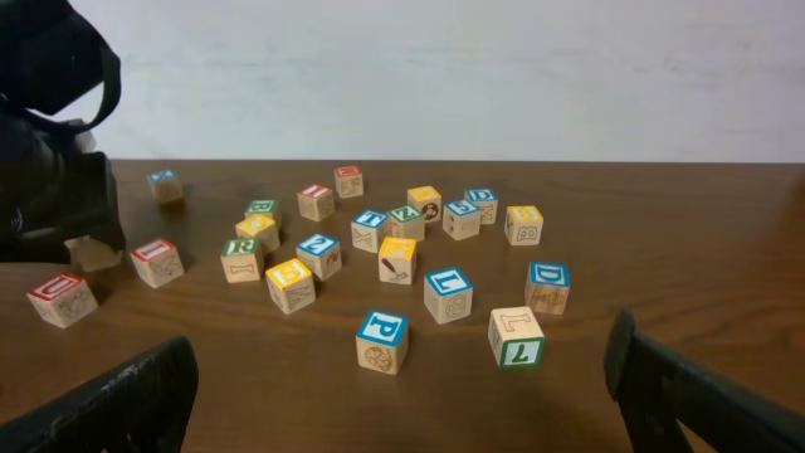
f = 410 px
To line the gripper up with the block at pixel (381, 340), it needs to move 1.3 cm left.
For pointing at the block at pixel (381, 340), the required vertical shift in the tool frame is down.
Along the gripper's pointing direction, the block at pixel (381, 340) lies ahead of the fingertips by 15.0 cm.
